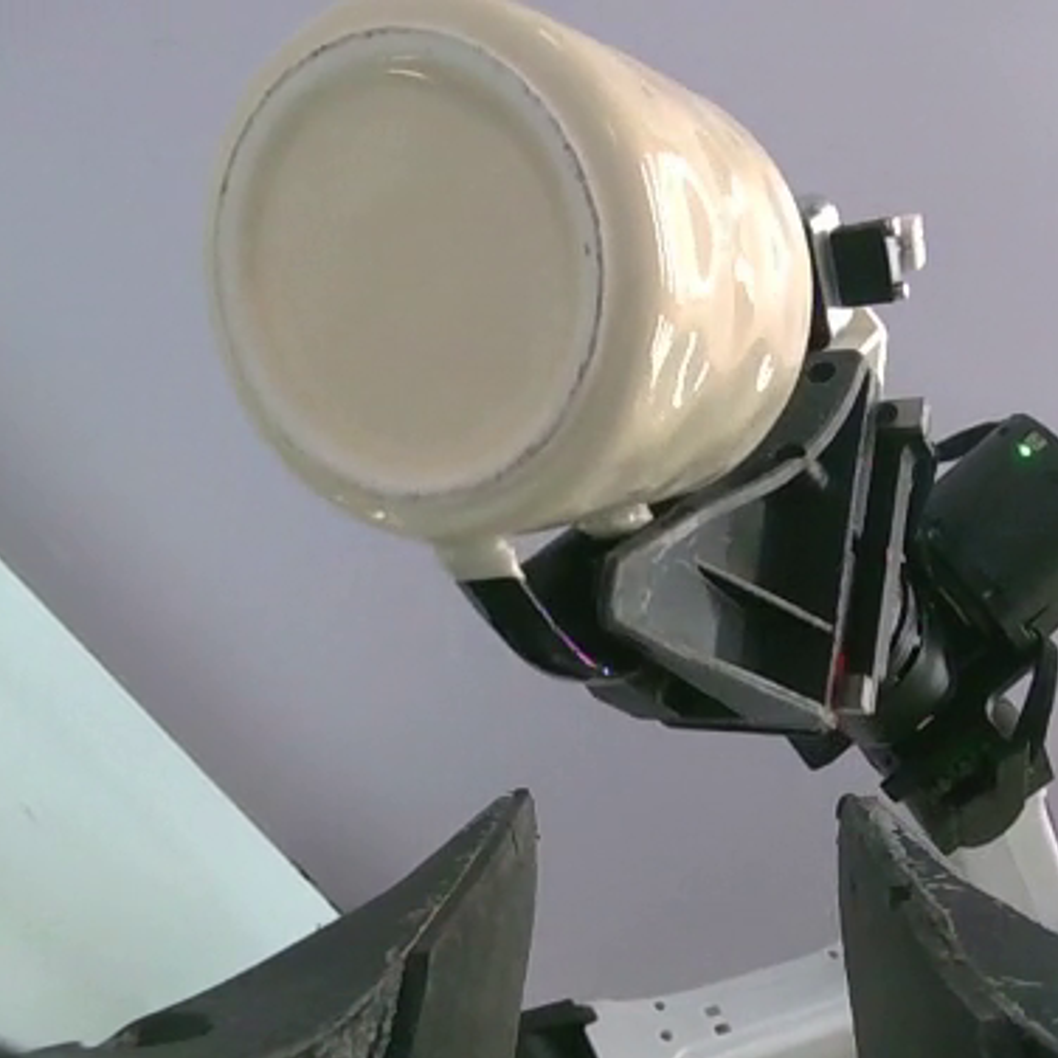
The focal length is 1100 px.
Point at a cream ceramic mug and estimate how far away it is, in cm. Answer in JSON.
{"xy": [513, 268], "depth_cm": 16.6}
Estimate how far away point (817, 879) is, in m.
0.85
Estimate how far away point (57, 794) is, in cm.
57.2
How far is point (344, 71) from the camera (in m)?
0.16
